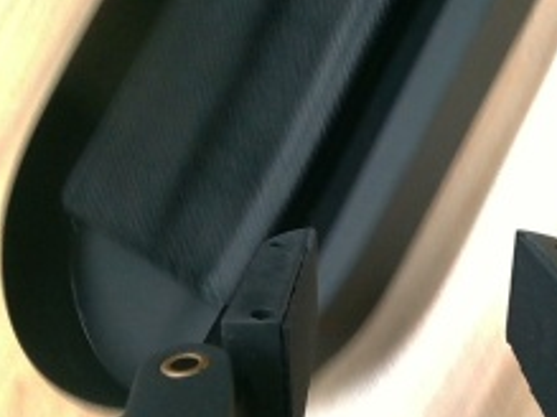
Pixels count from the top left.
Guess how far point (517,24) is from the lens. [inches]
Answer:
Roughly 6.3 inches from the viewpoint.
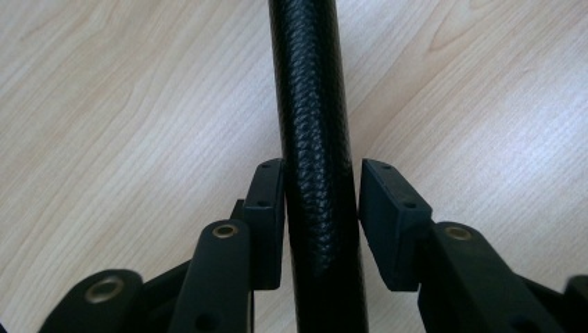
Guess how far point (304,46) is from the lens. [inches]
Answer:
Roughly 3.6 inches from the viewpoint.
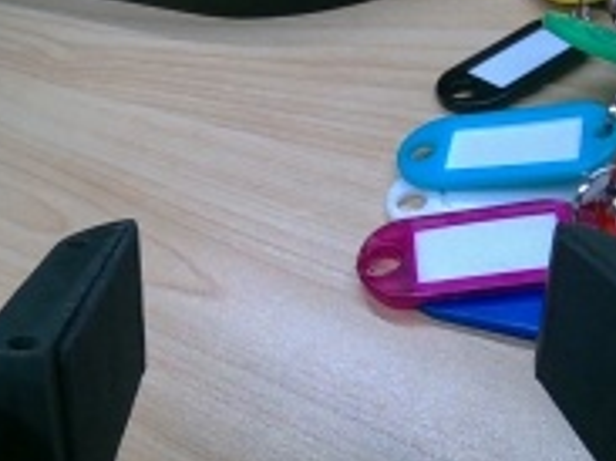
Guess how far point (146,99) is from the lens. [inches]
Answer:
Roughly 8.5 inches from the viewpoint.
